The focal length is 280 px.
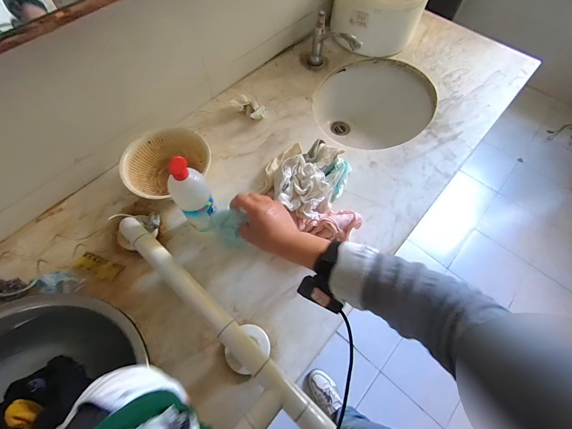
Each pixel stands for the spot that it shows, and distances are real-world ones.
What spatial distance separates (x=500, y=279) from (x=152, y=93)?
191.0 centimetres

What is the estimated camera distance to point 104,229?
57.5 cm

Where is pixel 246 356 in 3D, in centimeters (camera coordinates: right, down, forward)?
(-6.0, 21.5, 42.6)

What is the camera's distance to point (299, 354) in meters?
0.490

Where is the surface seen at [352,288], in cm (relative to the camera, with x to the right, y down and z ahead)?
(8.5, 9.6, 36.4)

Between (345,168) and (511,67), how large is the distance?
691 mm

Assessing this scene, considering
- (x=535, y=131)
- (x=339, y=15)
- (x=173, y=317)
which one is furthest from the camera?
(x=535, y=131)

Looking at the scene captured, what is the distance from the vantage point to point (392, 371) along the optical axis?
3.901 feet

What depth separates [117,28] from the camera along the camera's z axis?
2.566 ft

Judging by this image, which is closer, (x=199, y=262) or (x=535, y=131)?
(x=199, y=262)

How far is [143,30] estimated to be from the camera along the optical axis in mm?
817

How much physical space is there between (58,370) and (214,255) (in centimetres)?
30.5

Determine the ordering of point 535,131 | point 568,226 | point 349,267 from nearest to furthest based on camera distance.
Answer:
1. point 349,267
2. point 568,226
3. point 535,131

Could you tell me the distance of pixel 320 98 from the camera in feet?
3.001

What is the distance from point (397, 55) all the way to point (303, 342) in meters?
0.863

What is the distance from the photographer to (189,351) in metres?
0.484

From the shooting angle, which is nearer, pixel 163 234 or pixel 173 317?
pixel 173 317

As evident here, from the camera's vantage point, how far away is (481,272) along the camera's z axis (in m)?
1.626

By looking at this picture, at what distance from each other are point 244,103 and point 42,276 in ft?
1.830

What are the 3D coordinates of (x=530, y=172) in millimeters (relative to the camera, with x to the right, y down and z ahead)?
(1437, -249, 1656)

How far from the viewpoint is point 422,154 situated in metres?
0.702

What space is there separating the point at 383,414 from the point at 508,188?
1391 mm
